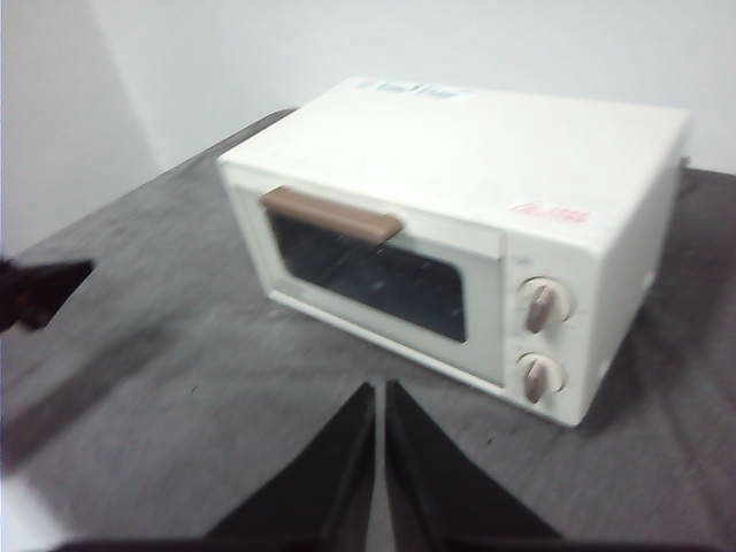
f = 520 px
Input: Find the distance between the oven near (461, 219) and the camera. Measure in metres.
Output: 0.363
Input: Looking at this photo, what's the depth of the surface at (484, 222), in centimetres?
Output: 35.2
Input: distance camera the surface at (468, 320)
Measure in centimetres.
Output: 42.6
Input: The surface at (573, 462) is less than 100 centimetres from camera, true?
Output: Yes.
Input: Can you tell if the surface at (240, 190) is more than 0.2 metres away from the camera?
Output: Yes.
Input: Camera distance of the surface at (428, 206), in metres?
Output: 0.378
